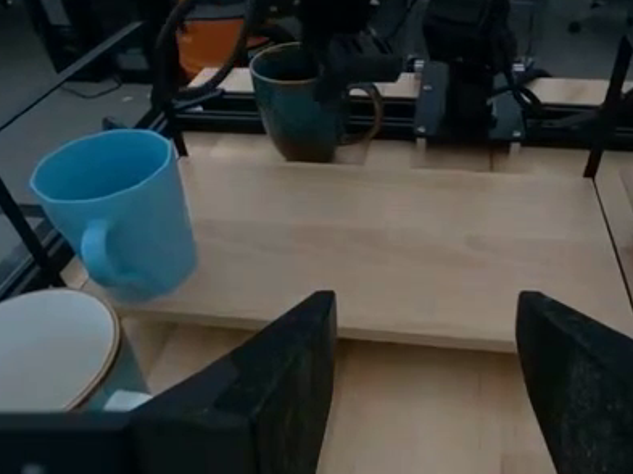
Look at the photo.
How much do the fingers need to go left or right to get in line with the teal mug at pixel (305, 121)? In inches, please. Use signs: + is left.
+3.8
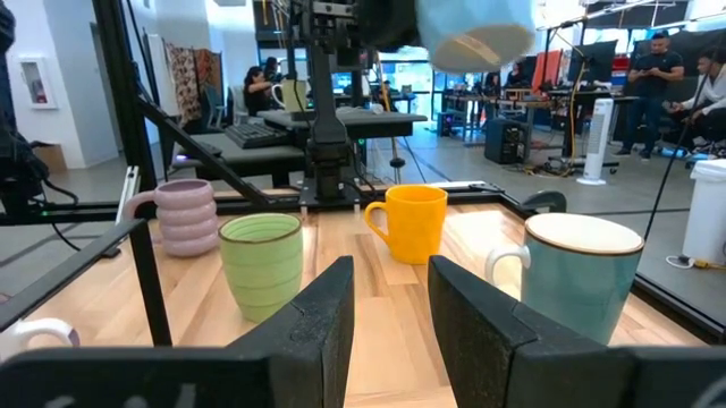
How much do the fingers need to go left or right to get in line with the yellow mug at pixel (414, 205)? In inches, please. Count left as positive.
-2.5
